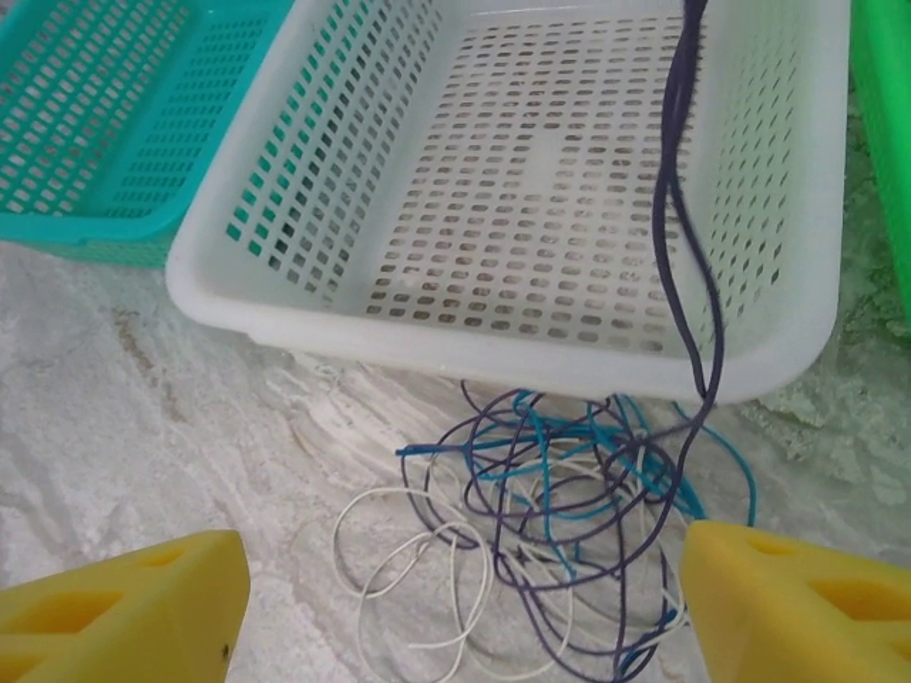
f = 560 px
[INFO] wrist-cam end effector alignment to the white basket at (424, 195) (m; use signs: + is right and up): [-0.021, 0.005]
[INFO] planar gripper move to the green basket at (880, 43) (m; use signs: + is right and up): [0.158, 0.085]
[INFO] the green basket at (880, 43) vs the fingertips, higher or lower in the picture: higher
